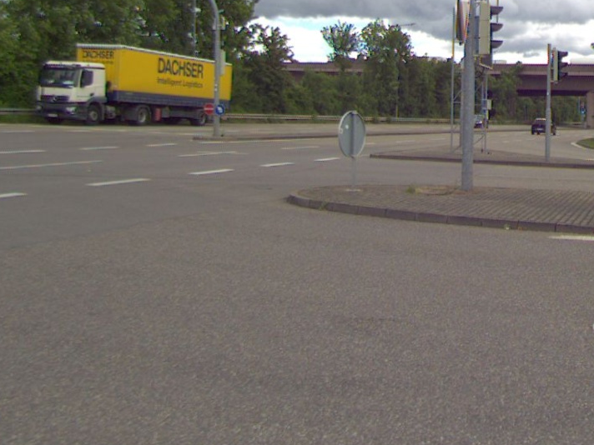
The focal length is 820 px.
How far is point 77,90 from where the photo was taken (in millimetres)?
43641

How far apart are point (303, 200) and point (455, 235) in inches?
137

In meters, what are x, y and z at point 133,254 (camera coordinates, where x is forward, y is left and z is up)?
(7.96, 1.40, -0.25)

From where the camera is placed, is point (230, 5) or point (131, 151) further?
point (230, 5)

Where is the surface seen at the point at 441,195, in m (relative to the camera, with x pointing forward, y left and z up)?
(11.74, -2.07, 0.35)

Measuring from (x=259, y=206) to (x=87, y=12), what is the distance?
4078 cm

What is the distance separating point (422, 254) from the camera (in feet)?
25.9

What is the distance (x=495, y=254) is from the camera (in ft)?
25.8

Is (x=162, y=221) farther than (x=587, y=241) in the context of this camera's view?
Yes

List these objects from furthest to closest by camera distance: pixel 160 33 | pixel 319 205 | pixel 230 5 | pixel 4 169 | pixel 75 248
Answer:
pixel 230 5
pixel 160 33
pixel 4 169
pixel 319 205
pixel 75 248

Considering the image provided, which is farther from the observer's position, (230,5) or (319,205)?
(230,5)

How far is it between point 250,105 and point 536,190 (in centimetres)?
5363

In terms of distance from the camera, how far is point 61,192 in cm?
1250

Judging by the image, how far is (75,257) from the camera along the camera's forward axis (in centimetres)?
793

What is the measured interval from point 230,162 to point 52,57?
2831cm

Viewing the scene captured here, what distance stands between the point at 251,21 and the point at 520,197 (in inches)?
2137

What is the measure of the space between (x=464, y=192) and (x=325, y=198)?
6.74 ft

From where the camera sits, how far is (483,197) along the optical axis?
37.9 feet

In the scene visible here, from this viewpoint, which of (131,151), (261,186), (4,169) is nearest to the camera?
(261,186)

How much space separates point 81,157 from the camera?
18007mm

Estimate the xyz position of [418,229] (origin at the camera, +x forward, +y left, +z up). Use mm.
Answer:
(9301, -1361, -89)

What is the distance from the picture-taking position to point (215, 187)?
13330 millimetres

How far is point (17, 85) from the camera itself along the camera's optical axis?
45875mm
